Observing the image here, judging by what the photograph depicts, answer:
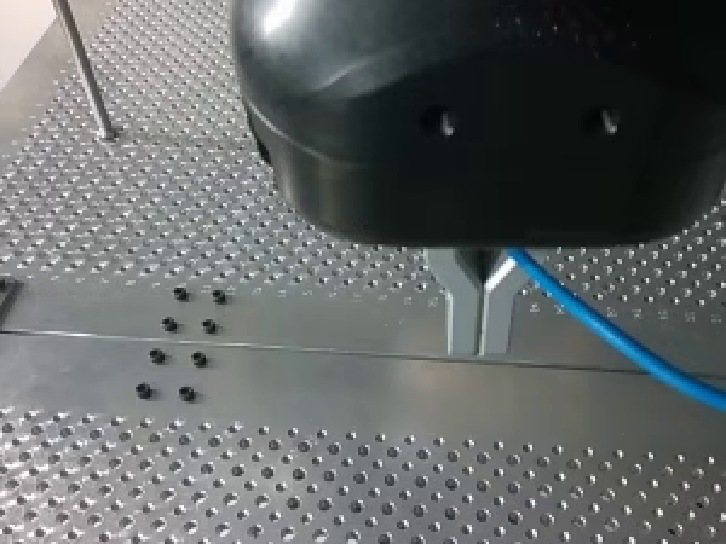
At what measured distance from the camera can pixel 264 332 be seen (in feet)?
1.838

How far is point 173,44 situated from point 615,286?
21.68 inches

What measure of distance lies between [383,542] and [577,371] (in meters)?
0.188

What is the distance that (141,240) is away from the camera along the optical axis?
63.3 centimetres

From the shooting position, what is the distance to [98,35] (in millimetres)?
855

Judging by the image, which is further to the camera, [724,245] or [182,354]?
[724,245]

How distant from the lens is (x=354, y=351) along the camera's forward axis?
0.545m

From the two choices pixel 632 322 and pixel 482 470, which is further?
pixel 632 322

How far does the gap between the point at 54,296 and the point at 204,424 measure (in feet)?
0.579

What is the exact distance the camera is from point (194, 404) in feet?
1.704

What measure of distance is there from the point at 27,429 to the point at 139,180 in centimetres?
25.6

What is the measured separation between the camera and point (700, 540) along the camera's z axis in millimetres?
434

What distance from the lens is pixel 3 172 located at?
0.698 metres

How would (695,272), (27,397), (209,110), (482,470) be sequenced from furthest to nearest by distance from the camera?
1. (209,110)
2. (695,272)
3. (27,397)
4. (482,470)

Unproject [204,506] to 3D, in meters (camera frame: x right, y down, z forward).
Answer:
(-0.099, 0.148, 0.468)

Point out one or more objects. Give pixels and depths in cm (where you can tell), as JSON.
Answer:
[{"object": "blue cable", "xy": [654, 368]}, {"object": "central metal strip", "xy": [267, 359], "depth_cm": 54.4}]

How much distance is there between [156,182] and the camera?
0.683 m

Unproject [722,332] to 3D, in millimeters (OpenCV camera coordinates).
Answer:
(274, 46, 542)
